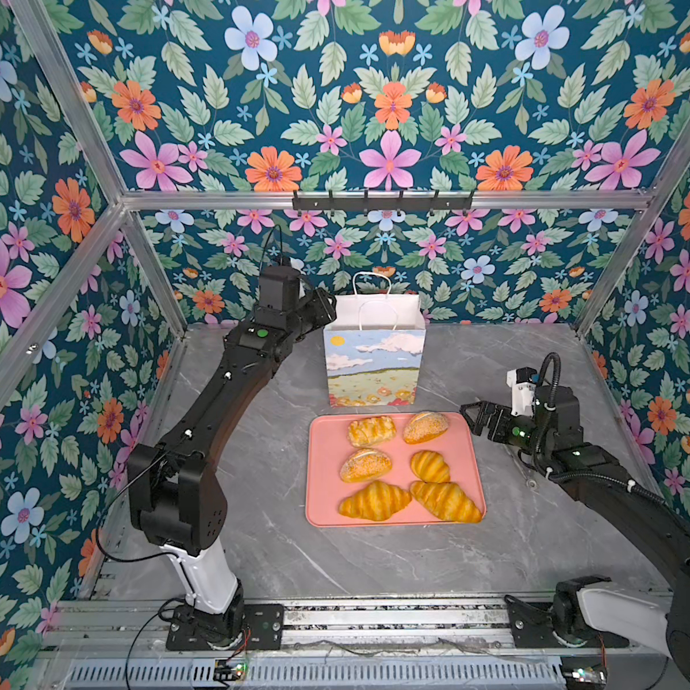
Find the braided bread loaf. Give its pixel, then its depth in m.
(363, 432), 0.963 m
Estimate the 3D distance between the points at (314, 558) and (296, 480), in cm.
17.2
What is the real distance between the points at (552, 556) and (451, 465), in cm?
26.1
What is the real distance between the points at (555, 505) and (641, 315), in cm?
50.7
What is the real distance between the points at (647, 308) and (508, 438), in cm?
54.6
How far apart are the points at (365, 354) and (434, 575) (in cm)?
46.2
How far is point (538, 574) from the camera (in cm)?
81.7
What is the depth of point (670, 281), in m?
0.927
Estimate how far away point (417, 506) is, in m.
0.895
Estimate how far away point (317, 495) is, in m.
0.916
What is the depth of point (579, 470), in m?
0.598
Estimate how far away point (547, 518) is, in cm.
88.3
